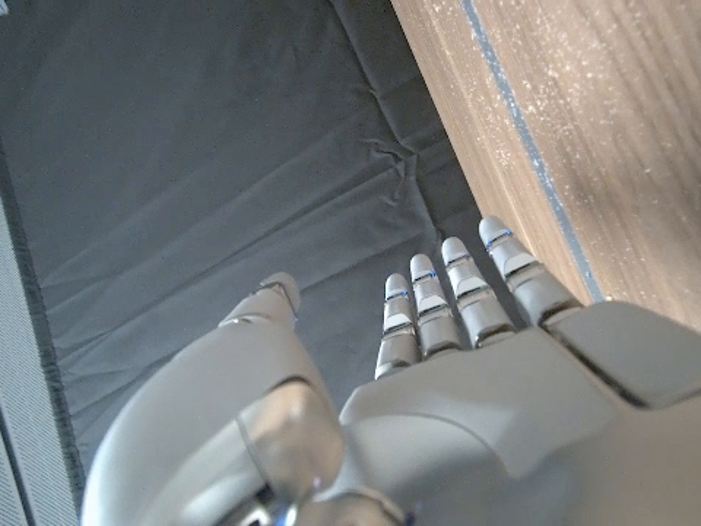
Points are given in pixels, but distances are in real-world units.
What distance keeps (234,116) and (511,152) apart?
1.687 feet

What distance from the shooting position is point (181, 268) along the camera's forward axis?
2.036 feet

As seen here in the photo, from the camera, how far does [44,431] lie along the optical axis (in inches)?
44.79

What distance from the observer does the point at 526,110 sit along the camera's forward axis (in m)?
0.205

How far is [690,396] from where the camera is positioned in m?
0.044

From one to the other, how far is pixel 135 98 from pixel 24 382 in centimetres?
101.4

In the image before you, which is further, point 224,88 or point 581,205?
point 224,88

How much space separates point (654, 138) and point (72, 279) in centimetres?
87.4

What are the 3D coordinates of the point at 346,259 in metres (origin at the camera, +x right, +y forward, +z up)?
(-0.003, 0.529, 0.005)

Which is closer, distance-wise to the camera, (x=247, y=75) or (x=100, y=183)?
(x=247, y=75)

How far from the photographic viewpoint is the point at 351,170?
0.538 meters

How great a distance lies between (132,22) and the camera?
70.2cm

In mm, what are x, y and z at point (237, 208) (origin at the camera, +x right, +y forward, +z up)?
(-193, 596, 87)

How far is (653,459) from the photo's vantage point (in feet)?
0.135

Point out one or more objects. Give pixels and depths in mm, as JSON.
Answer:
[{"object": "desk", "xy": [685, 132], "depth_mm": 98}, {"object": "dark curtain", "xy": [218, 161], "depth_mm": 616}]

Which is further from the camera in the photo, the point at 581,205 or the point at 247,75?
the point at 247,75

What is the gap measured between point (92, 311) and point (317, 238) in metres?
0.464

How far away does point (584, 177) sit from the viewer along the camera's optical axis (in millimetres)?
167
